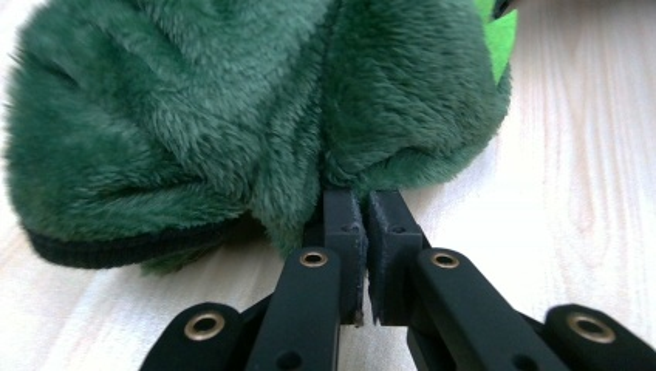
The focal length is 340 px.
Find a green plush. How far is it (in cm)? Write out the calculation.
Location: (232, 116)
Edge pixels: (10, 136), (492, 136)
Apparent span = 492 - 10 = 482 px
Physical span: about 12.2 cm
Distance from the camera = focal length * physical span / apparent span = 340 * 12.2 / 482 = 8.6 cm
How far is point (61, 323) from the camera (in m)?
0.096
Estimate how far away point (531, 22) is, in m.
0.185
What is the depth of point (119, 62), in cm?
9.0
